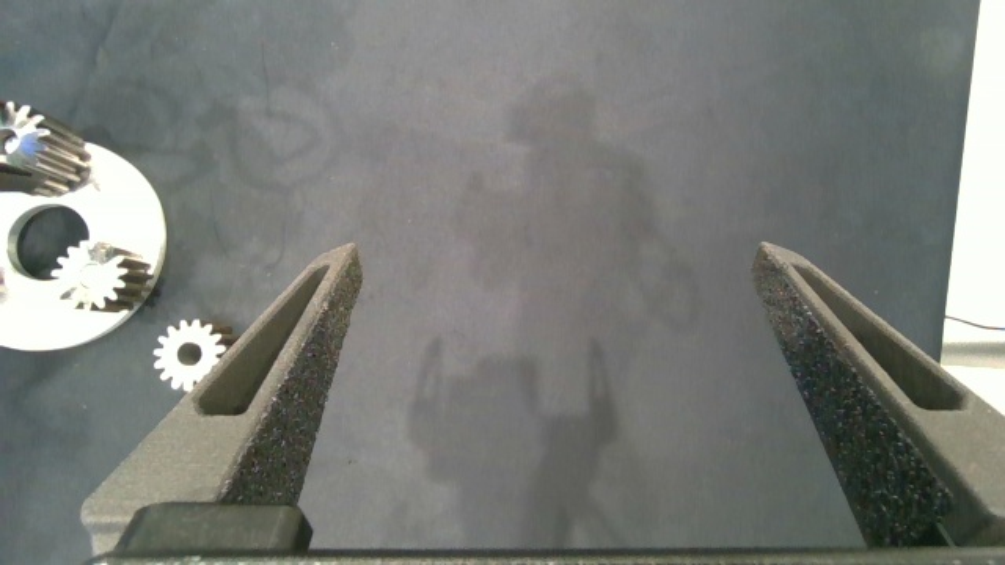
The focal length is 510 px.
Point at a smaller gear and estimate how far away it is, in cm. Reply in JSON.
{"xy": [197, 342], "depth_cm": 30.6}
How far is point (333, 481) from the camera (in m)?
0.324
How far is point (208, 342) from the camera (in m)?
0.307
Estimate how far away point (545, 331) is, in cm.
34.2
